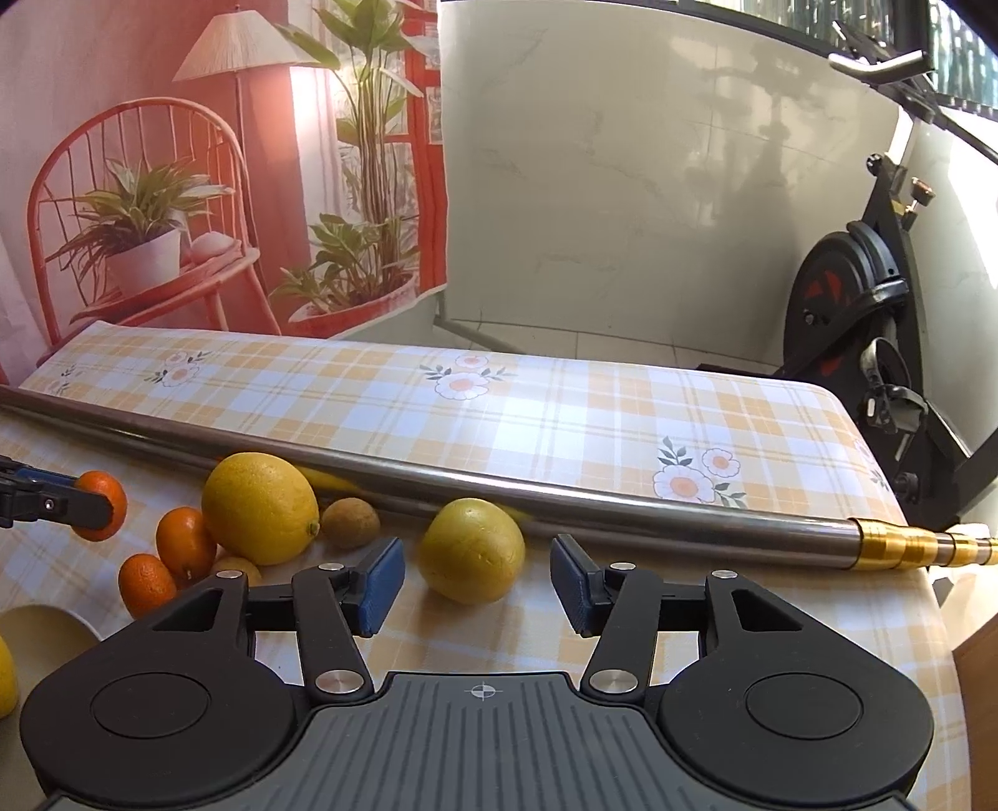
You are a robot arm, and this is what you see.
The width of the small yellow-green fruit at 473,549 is 4.4 cm.
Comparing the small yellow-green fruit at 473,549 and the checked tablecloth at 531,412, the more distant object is the checked tablecloth.
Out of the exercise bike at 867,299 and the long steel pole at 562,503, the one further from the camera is the exercise bike.
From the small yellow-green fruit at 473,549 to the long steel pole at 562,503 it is 5.5 cm.
